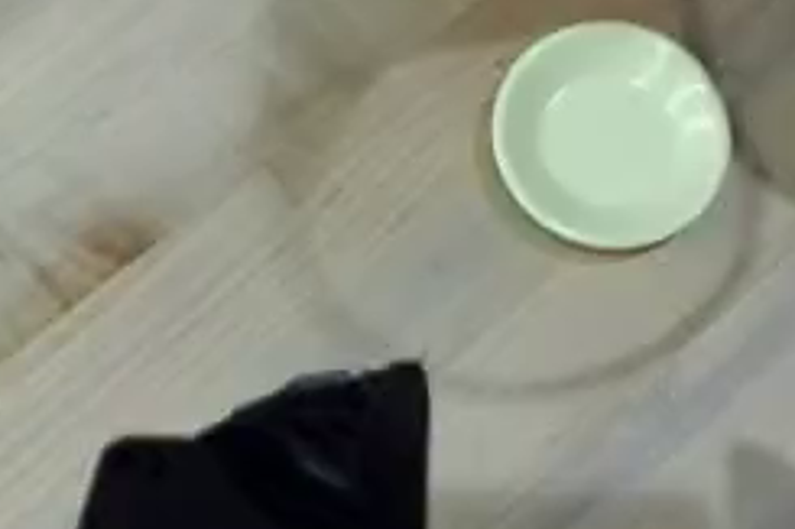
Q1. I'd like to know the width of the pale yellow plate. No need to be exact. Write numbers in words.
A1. Eight centimetres.

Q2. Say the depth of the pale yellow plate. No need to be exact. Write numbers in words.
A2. Forty centimetres.

